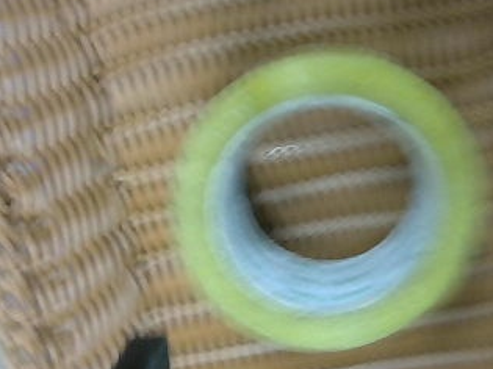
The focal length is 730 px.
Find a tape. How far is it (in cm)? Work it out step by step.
Position in the image: (295, 300)
Edge pixels: (176, 199), (484, 199)
Size in pixels = 484 − 176 = 308 px
Real size ≈ 12.4 cm
Distance = focal length × real size ÷ size in pixels = 730 × 12.4 ÷ 308 = 29.4 cm
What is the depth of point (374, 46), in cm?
32.2
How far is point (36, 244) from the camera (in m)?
0.286
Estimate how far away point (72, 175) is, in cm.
31.0
